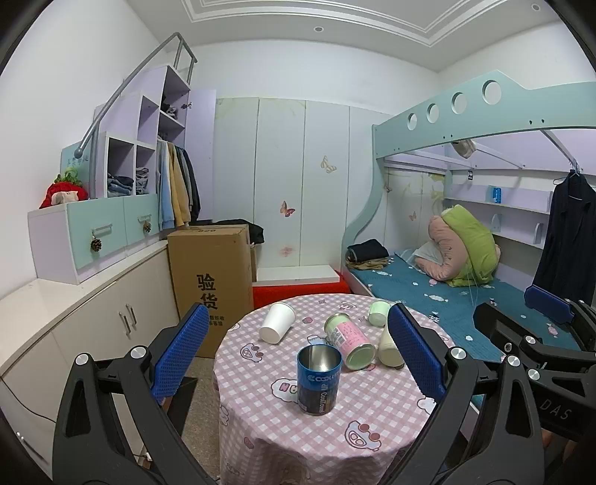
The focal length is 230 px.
deeper object, the blue metal cup at pixel (319, 362) vs the tall cardboard box at pixel (209, 258) ... the tall cardboard box
the white paper cup at pixel (280, 317) grip opening ... 5.9 centimeters
line length the tall cardboard box at pixel (209, 258) to the blue metal cup at pixel (319, 362) ... 99.7 centimeters
